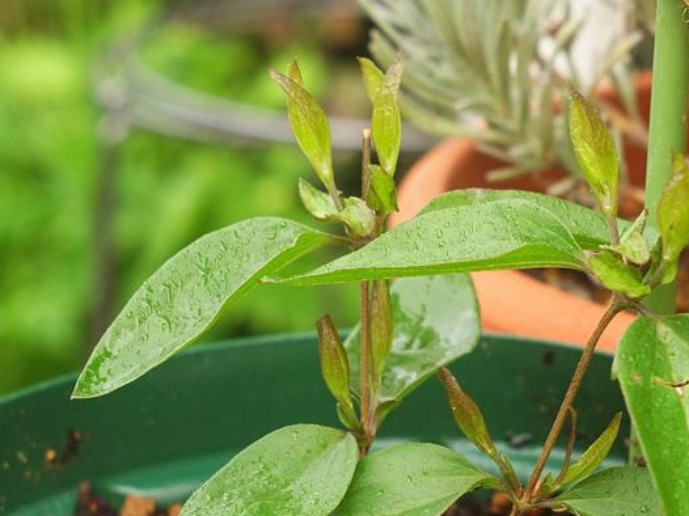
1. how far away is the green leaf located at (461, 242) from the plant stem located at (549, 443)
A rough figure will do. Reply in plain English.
The distance of the plant stem located at (549, 443) from the green leaf located at (461, 242) is about 2 in.
